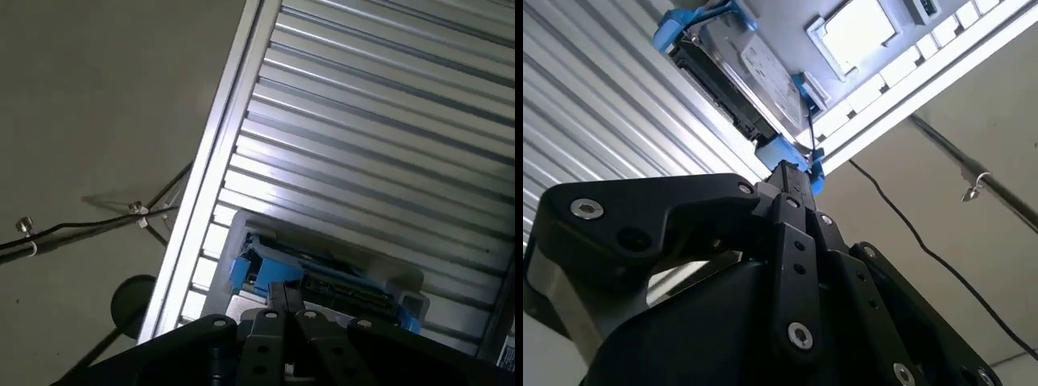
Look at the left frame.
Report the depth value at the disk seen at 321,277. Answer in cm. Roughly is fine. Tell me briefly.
Its depth is about 20 cm.
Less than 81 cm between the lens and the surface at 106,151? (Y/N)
N
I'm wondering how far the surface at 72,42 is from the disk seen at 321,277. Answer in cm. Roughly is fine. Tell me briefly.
Approximately 135 cm.
